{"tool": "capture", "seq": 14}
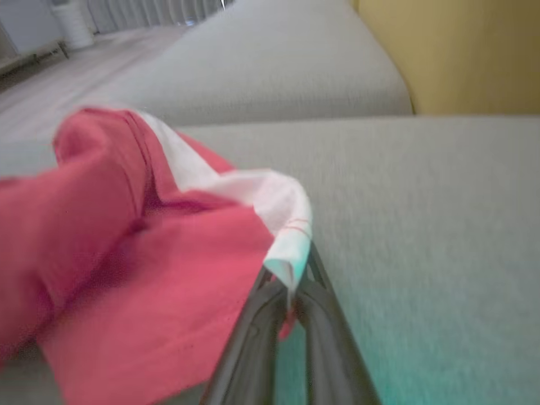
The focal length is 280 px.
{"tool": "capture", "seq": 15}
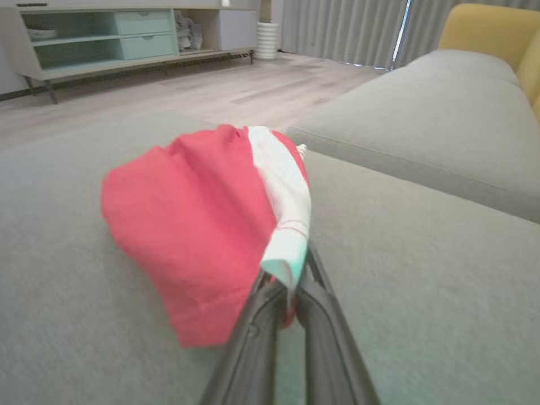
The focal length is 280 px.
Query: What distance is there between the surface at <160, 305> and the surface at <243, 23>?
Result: about 326.0 cm
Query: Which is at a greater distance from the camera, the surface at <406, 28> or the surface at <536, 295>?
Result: the surface at <406, 28>
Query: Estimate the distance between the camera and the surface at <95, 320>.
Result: about 18.0 cm
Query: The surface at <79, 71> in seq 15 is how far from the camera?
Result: about 187.0 cm
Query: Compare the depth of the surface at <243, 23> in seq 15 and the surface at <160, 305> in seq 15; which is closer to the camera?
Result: the surface at <160, 305> in seq 15
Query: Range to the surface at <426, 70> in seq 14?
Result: about 43.5 cm
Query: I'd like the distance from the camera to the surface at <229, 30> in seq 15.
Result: about 276.2 cm
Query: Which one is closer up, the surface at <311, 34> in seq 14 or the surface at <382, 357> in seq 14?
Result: the surface at <382, 357> in seq 14
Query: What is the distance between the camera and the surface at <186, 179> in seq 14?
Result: about 17.2 cm
